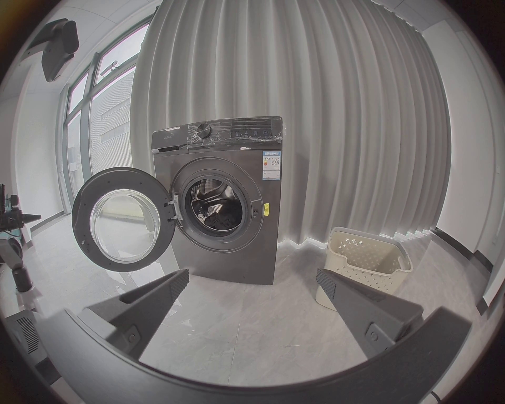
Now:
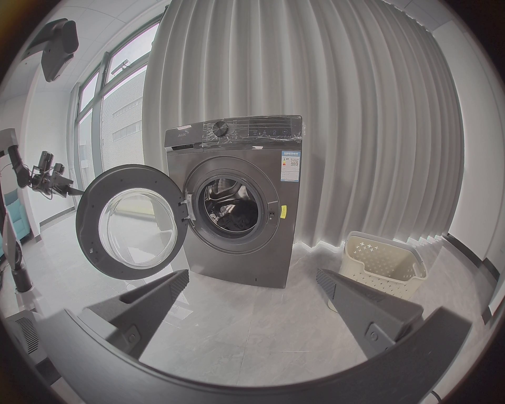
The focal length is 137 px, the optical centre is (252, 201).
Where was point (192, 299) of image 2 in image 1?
[182, 298]
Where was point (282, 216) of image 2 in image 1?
[266, 214]
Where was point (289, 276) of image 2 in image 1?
[277, 273]
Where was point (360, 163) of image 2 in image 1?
[343, 162]
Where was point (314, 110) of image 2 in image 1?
[299, 110]
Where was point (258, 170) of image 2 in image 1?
[241, 170]
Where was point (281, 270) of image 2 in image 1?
[268, 266]
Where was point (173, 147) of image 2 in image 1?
[160, 149]
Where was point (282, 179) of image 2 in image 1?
[264, 178]
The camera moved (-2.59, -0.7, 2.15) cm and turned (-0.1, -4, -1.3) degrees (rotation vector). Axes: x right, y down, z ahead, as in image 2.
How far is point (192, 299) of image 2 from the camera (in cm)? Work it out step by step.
Match in image 1: (182, 298)
Lens distortion: too large to triangulate
Depth by eye ≈ 60.4 cm
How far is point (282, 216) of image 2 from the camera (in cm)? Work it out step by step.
Match in image 1: (266, 214)
Lens distortion: small
Corrected for the turn = (266, 214) rotated by (0.1, 4, 1.3) degrees = (275, 214)
Parallax in x = 275 - 282 = -7 px, too small to triangulate
Depth by eye ≈ 53.3 cm
